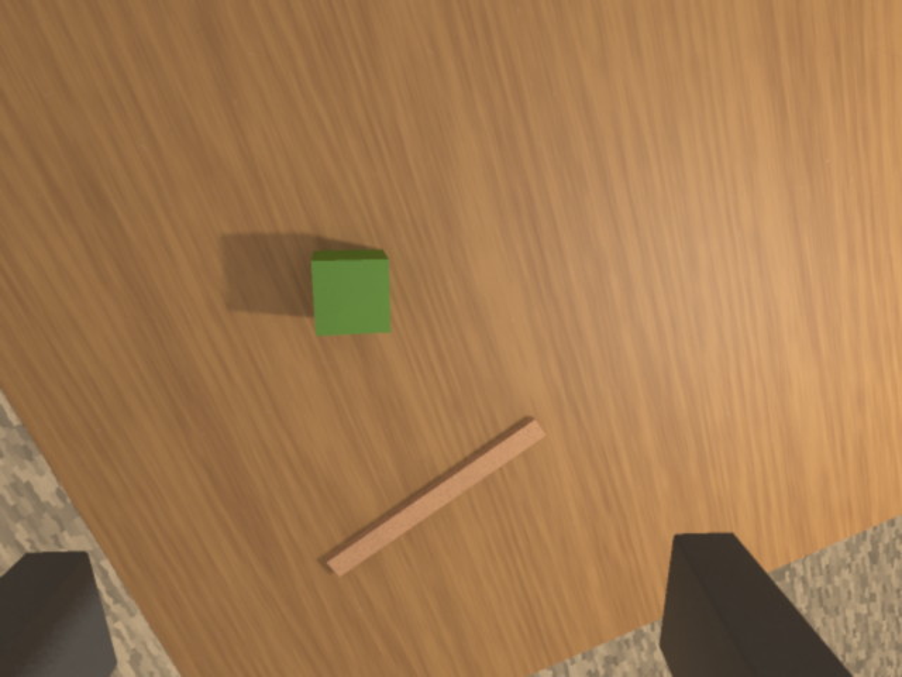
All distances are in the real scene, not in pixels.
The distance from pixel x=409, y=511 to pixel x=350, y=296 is 7 inches.
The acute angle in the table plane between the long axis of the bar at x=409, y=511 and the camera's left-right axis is 33 degrees.
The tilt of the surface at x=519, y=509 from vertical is 90 degrees.
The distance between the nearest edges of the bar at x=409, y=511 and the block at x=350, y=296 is 5 inches.
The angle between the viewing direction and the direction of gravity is 19 degrees.
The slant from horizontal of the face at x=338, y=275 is 0 degrees.
